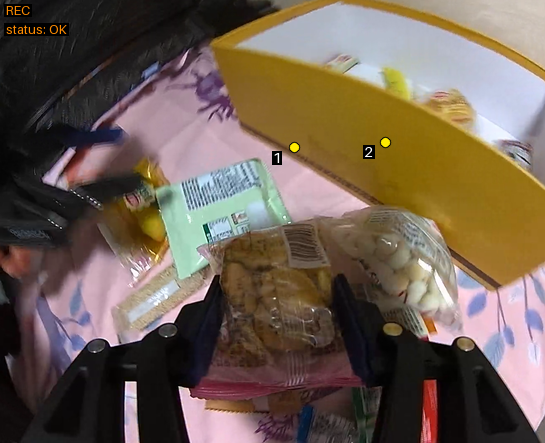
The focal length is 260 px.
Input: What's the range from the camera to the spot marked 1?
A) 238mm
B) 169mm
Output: A
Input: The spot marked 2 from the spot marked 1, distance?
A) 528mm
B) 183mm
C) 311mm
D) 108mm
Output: D
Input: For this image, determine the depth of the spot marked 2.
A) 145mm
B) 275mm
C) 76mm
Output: A
